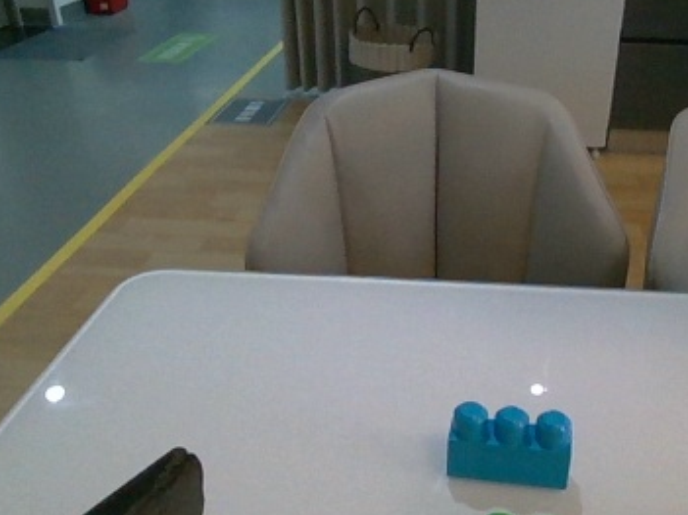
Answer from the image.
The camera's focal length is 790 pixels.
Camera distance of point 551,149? approx. 96.6 centimeters
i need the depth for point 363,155 approx. 102.2 centimeters
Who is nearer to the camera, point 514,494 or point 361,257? point 514,494
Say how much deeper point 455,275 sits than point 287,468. approx. 40.7 centimeters
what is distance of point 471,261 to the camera approx. 102.6 centimeters
